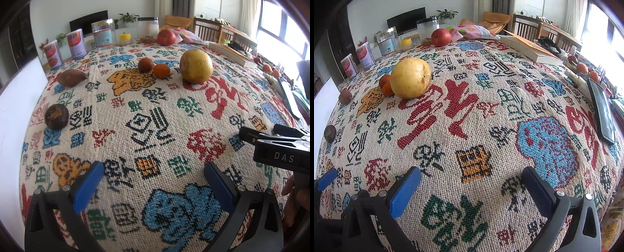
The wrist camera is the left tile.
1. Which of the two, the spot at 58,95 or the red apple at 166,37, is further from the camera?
red apple at 166,37
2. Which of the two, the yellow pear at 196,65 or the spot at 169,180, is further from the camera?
yellow pear at 196,65
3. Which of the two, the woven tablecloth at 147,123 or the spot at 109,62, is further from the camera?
spot at 109,62
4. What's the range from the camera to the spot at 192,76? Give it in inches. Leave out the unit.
6.7
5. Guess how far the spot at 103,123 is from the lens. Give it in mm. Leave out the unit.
143
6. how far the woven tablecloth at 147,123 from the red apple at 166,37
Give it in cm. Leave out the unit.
36.1
